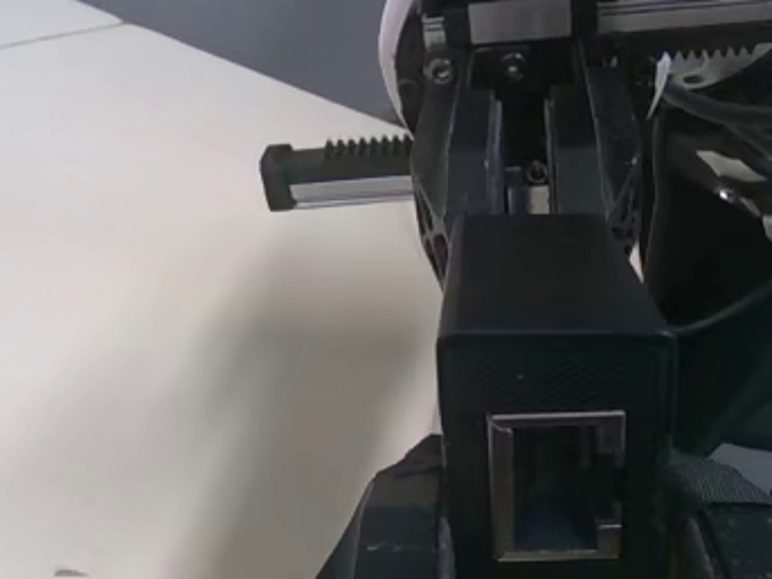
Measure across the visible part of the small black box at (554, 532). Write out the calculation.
True size ≈ 1.8 cm
Edge pixels: (453, 532), (662, 532)
Size in pixels = 662 - 453 = 209 px
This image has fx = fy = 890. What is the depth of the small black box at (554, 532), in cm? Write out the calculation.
Distance = focal length * true size / size in pixels = 890 * 1.8 / 209 = 7.7 cm
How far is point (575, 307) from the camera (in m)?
0.081
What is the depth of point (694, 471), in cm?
8.3
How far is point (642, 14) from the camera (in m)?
0.170
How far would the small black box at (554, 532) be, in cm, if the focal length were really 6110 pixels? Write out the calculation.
Distance = focal length * true size / size in pixels = 6110 * 1.8 / 209 = 52.6 cm
